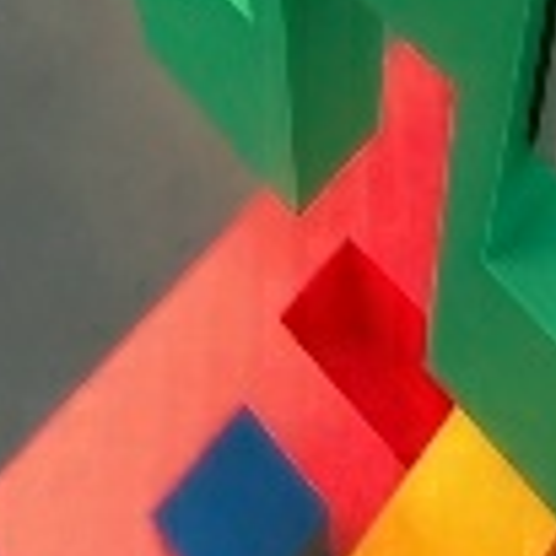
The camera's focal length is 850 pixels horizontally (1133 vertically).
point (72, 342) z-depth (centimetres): 35.1
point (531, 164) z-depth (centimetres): 13.8
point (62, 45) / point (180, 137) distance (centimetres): 7.7
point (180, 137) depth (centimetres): 38.7
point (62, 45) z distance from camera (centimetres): 41.6
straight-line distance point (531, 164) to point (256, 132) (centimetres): 7.6
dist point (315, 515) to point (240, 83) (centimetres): 7.7
